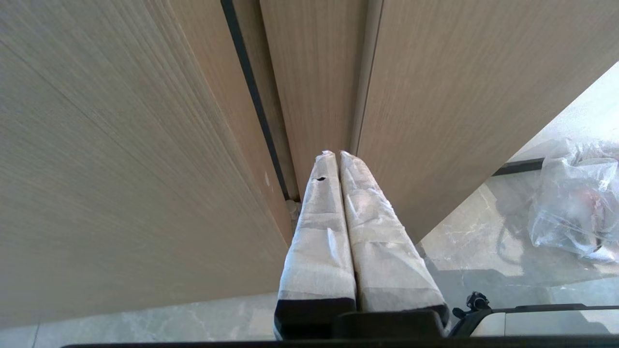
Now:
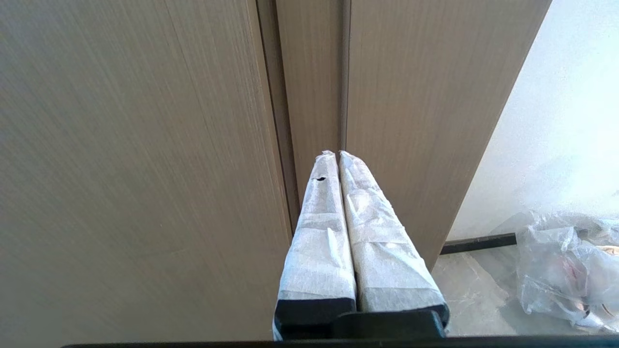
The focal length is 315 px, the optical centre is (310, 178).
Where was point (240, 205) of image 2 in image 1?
[201, 208]
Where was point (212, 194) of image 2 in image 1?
[153, 201]
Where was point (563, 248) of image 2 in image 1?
[601, 188]
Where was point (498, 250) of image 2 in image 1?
[514, 176]
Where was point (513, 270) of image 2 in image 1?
[527, 200]
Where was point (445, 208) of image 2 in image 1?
[484, 168]
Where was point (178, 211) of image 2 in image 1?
[110, 220]
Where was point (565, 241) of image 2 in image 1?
[605, 180]
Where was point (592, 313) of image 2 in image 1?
[604, 247]
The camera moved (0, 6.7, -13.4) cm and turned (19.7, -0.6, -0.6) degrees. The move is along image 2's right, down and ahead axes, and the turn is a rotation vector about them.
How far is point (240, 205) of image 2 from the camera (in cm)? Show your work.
Match in image 1: (201, 208)
Lens distortion: small
Corrected for the turn = (201, 208) rotated by (-19.7, 0.6, 0.6) degrees = (193, 324)
Disparity in y = 324 − 205 = 119 px
Pixels from centre = 324 − 178 = 146 px
Depth = (focal length × move down − pixels from centre × move ahead) / disparity = (315 × 6.7 − 146 × (-13.4)) / 119 = (2110.5 − (-1956.4)) / 119 = 4066.9 / 119 = 34.2 cm
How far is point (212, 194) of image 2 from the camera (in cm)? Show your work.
Match in image 1: (153, 201)
Lens distortion: small
Corrected for the turn = (153, 201) rotated by (-19.7, 0.6, 0.6) degrees = (142, 315)
Disparity in y = 315 − 194 = 121 px
Pixels from centre = 315 − 178 = 137 px
Depth = (focal length × move down − pixels from centre × move ahead) / disparity = (315 × 6.7 − 137 × (-13.4)) / 121 = (2110.5 − (-1835.8)) / 121 = 3946.3 / 121 = 32.6 cm
